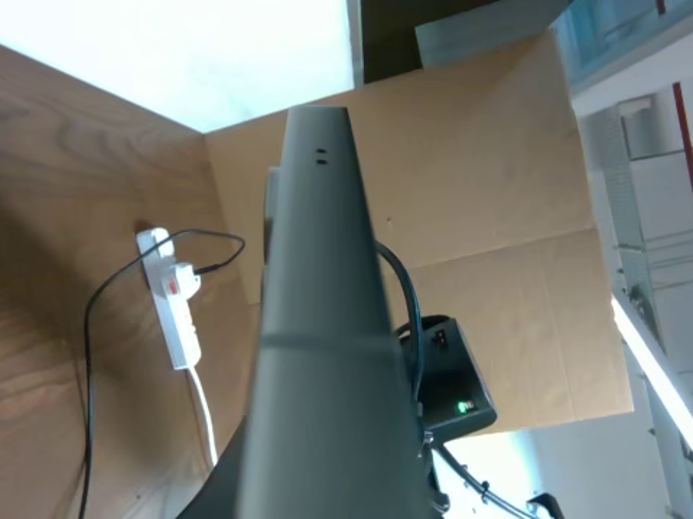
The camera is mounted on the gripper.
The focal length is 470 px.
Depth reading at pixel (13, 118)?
It's about 0.446 metres away.
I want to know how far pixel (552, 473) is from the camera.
It's roughly 3.488 metres from the lens.
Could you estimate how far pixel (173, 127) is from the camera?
The depth is 0.881 metres.
